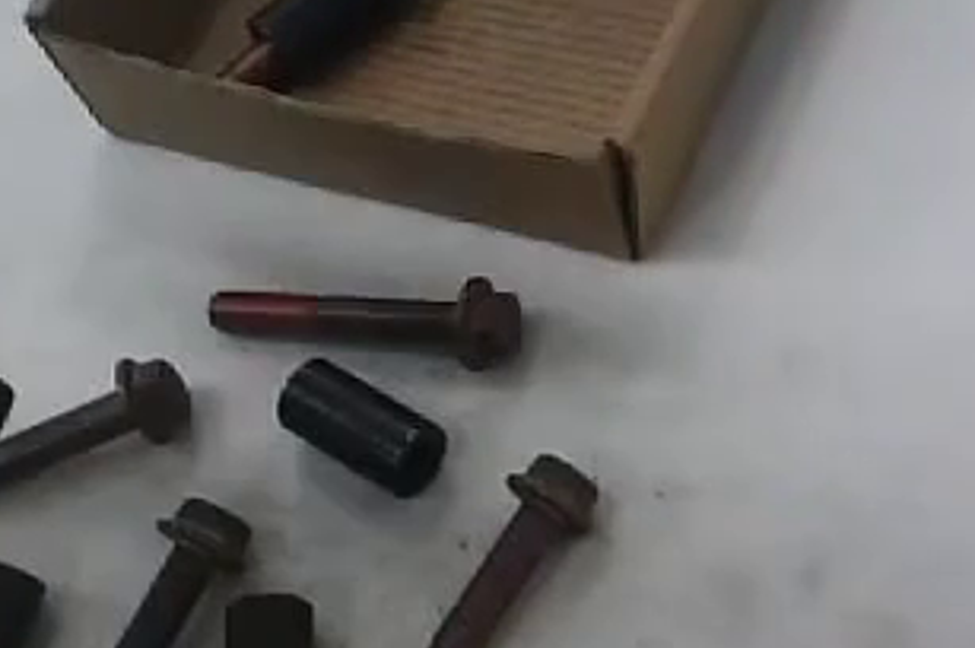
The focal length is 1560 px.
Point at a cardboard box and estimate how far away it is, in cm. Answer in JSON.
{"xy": [347, 141], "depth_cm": 34.7}
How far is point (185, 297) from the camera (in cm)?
36.4
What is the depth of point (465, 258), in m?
0.355
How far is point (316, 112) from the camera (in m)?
0.342
